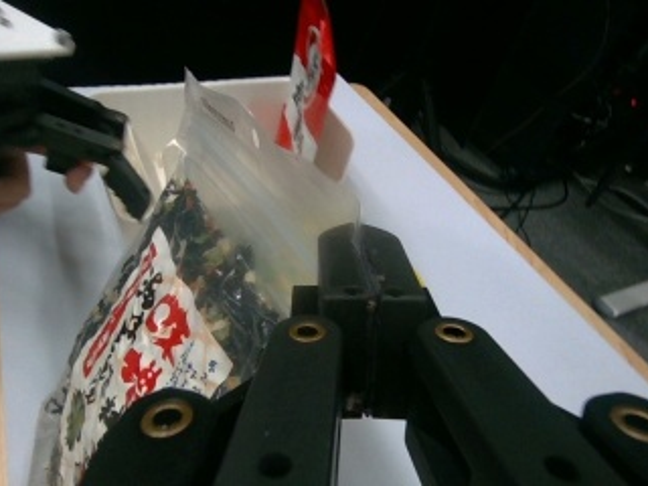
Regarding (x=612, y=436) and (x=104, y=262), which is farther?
(x=104, y=262)

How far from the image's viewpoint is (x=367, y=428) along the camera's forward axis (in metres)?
0.327

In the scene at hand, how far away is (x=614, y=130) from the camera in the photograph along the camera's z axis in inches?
68.88

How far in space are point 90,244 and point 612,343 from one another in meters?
0.510

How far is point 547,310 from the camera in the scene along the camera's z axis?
451 millimetres

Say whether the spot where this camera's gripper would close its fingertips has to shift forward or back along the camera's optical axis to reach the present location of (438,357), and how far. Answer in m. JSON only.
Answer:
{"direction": "back", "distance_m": 0.045}

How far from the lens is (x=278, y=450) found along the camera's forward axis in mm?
50

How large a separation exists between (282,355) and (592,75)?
5.254 feet

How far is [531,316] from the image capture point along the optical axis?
0.440 metres

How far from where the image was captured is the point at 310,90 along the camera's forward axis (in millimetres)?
371

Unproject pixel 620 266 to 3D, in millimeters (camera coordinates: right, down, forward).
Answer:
(1026, 80, 1544)

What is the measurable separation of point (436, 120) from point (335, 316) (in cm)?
171.0

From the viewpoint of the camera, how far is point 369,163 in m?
0.572

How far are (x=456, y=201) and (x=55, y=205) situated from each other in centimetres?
44.5

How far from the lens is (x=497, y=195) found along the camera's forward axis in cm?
170.4

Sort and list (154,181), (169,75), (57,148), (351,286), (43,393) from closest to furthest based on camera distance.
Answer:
(351,286)
(57,148)
(43,393)
(154,181)
(169,75)

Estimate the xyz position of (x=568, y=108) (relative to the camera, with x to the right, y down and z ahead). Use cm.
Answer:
(79.7, -44.1, 145.3)

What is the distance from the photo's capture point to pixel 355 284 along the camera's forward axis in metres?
0.084

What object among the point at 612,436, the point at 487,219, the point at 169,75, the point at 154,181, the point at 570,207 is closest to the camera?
the point at 612,436

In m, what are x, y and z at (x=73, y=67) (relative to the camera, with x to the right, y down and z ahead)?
(-0.704, -0.493, 1.209)

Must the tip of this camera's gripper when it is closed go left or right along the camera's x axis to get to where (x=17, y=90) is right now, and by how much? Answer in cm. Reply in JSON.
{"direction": "left", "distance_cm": 17.8}

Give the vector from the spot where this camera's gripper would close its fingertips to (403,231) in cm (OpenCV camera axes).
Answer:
(8.3, -1.9, 37.8)

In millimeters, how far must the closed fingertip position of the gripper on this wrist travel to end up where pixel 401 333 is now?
35

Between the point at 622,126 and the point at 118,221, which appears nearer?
the point at 118,221

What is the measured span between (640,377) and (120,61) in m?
1.375

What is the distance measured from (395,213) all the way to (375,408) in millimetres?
438

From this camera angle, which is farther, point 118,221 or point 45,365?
point 118,221
